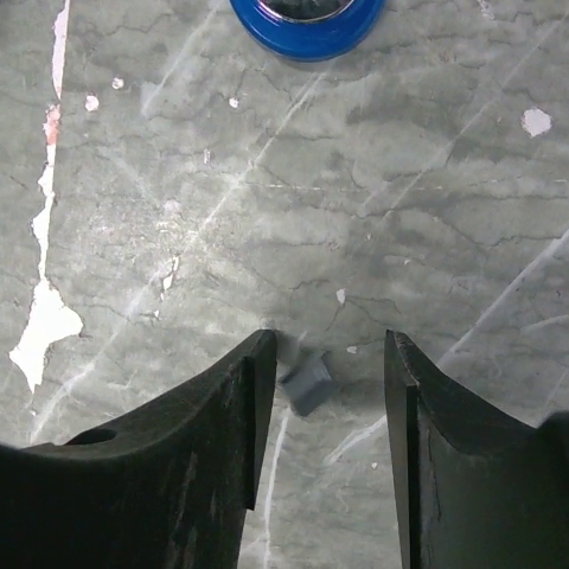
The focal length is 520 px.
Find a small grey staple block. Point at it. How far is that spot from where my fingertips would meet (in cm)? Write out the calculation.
Where the fingertips would meet: pixel (329, 347), depth: about 14.9 cm
Small grey staple block: pixel (307, 384), depth: about 15.8 cm
Ahead = object depth - fingertip depth = 15.8 - 14.9 = 0.9 cm
Right of the fingertips: about -0.7 cm
Down from the fingertips: about 1.3 cm
Straight-line distance = sqrt(ahead^2 + right^2 + down^2) = sqrt(0.9^2 + (-0.7)^2 + 1.3^2) = 1.7 cm
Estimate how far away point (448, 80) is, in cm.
12.6
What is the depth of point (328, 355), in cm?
15.5
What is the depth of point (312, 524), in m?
0.180
